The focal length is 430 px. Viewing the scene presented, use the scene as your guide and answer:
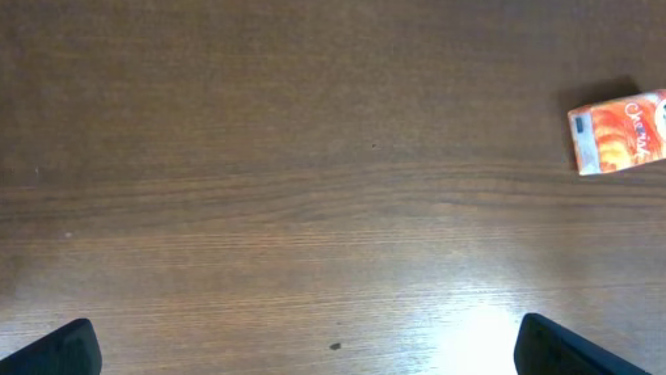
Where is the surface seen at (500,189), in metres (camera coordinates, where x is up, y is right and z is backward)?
(-0.002, 0.132, -0.344)

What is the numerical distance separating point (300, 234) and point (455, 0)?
210 mm

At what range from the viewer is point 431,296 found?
0.337 metres

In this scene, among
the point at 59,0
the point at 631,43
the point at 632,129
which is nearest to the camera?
the point at 59,0

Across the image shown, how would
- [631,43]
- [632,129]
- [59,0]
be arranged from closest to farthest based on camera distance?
[59,0] → [632,129] → [631,43]

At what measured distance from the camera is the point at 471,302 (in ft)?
1.132

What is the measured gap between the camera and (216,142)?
29.4 centimetres

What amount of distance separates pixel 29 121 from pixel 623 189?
1.499ft

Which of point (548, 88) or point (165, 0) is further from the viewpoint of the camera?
point (548, 88)

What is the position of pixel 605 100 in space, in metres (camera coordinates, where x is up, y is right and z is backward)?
(0.072, 0.223, -0.359)

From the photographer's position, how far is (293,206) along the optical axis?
12.14 inches

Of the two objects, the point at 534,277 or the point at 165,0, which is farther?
the point at 534,277

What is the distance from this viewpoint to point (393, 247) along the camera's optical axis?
32.7 cm

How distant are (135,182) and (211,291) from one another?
0.304 ft

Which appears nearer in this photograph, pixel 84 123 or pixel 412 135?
pixel 84 123

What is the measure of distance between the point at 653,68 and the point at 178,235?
40.5 cm

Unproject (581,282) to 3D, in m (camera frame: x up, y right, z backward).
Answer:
(-0.080, 0.209, -0.366)

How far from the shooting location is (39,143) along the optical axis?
269 millimetres

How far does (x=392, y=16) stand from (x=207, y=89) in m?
0.145

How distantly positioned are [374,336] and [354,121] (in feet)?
0.540

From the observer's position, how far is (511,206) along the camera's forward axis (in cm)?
34.7

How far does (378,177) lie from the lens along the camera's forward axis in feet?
1.053

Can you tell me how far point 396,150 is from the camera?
32.3 centimetres
